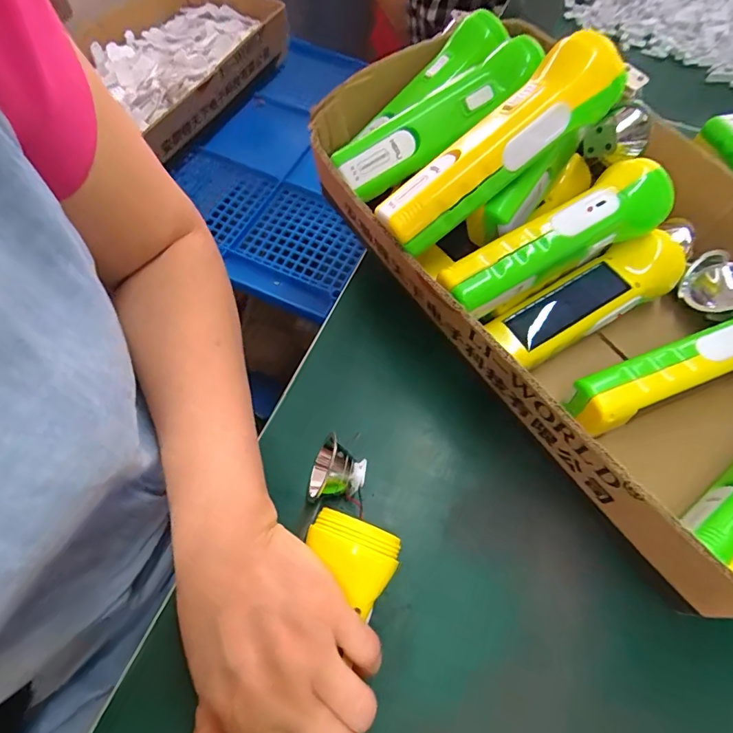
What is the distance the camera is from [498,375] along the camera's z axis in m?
0.279

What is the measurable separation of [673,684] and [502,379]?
0.633 ft

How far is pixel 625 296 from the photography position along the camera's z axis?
31.6 centimetres

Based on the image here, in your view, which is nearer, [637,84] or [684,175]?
[684,175]

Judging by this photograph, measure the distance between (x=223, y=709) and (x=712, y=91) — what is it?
735 millimetres

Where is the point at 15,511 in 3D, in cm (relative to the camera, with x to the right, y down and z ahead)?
(-13.2, 5.5, 17.1)

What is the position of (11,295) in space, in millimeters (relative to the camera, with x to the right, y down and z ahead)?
(-128, -26, 164)

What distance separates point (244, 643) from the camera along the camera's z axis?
0.675ft

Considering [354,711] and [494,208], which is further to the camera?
[494,208]

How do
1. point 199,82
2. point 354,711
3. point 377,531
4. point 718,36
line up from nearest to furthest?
point 354,711 → point 377,531 → point 718,36 → point 199,82

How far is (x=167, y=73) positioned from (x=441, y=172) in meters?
0.597

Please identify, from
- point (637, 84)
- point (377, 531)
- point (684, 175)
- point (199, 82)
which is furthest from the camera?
point (199, 82)

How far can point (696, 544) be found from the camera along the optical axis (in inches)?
8.35

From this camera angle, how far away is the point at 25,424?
0.557 feet

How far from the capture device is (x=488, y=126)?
0.921ft

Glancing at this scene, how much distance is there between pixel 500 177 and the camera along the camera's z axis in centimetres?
28.1

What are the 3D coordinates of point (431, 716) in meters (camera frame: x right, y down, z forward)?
(0.035, 0.190, 0.246)

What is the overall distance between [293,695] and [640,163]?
36.4cm

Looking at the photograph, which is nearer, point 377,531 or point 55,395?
point 55,395

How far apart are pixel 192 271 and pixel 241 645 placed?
215mm

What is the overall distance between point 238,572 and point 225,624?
22 millimetres

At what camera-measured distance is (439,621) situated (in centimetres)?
26.6

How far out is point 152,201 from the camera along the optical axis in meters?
0.275
